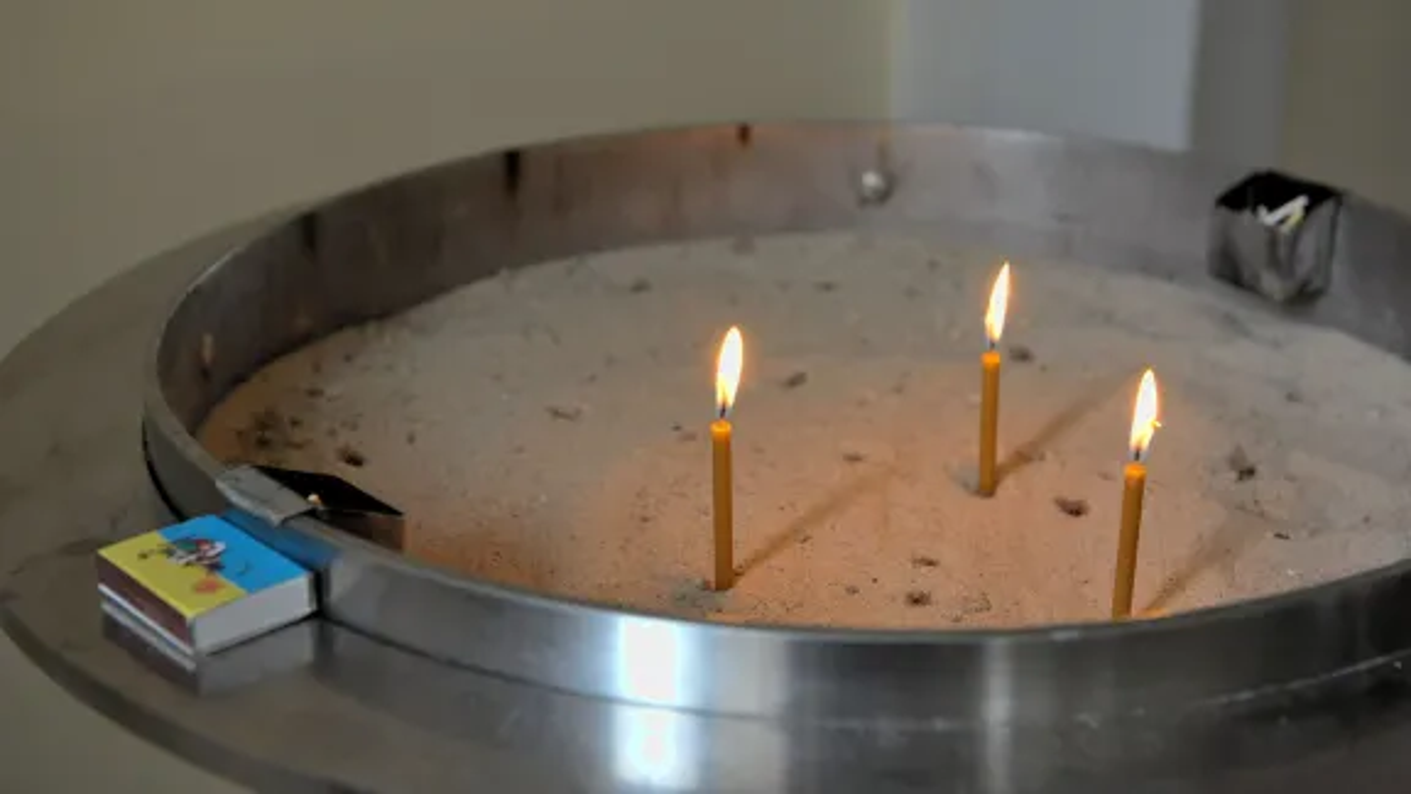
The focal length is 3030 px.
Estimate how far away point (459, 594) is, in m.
0.885
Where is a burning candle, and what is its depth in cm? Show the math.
Pixel: (726, 457)
Endpoints: (721, 589), (731, 329)
Size in pixels = sqrt((731 - 721)**2 + (589 - 329)**2) = 260 px
Physical size ~ 8.8 cm
Distance = focal length * physical size / size in pixels = 3030 * 8.8 / 260 = 102.6 cm
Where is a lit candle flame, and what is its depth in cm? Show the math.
Pixel: (728, 371)
Endpoints: (721, 417), (736, 329)
Size in pixels = sqrt((736 - 721)**2 + (417 - 329)**2) = 89 px
Physical size ~ 3.0 cm
Distance = focal length * physical size / size in pixels = 3030 * 3.0 / 89 = 102.1 cm
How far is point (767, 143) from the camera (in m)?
1.307
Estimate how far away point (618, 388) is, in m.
1.179
